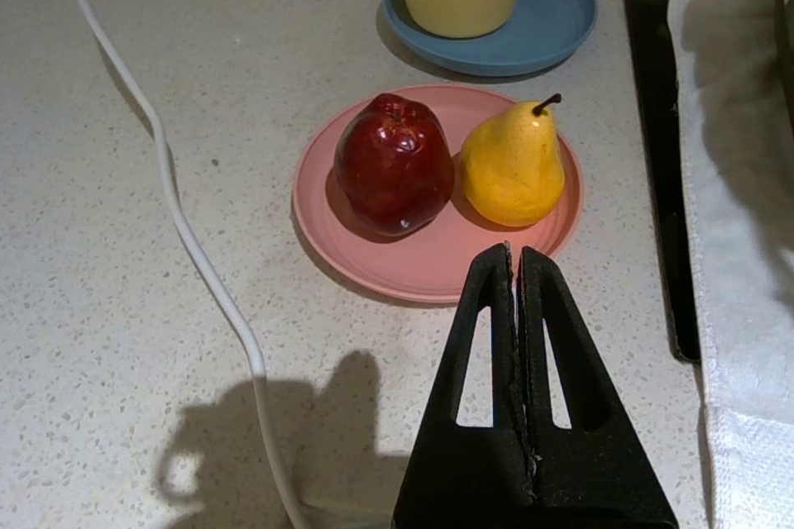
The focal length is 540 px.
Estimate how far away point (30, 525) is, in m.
0.274
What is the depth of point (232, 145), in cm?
41.8
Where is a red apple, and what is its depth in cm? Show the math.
Location: (394, 162)
Edges: (363, 110), (428, 223)
Span in pixels = sqrt((428 - 363)^2 + (223 - 110)^2) = 130 px
Real span: about 7.9 cm
Depth = focal length * real span / span in pixels = 540 * 7.9 / 130 = 32.8 cm
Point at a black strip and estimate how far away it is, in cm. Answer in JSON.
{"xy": [657, 150], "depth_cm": 43.7}
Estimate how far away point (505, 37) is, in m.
0.501
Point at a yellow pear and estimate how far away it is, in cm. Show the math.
Location: (513, 162)
Edges: (500, 114), (523, 226)
Span in pixels = sqrt((523 - 500)^2 + (226 - 114)^2) = 114 px
Real span: about 7.6 cm
Depth = focal length * real span / span in pixels = 540 * 7.6 / 114 = 36.0 cm
